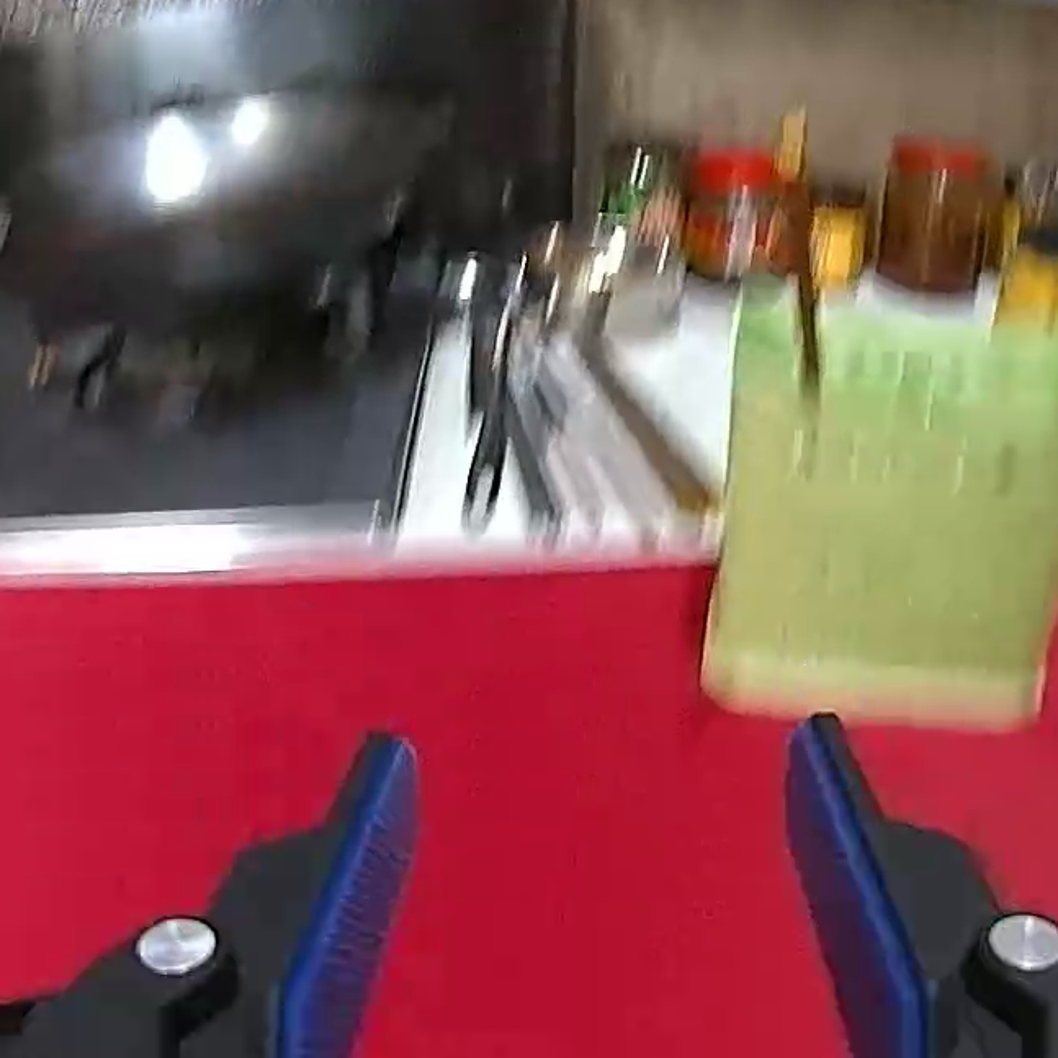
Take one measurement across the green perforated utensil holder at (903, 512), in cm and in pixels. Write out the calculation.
Real size ≈ 16.0 cm
Edge pixels: (888, 713), (928, 319)
Size in pixels = √((928 - 888)² + (713 - 319)²) = 396 px
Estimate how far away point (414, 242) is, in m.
0.830
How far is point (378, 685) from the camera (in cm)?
39.6
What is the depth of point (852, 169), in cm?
82.5
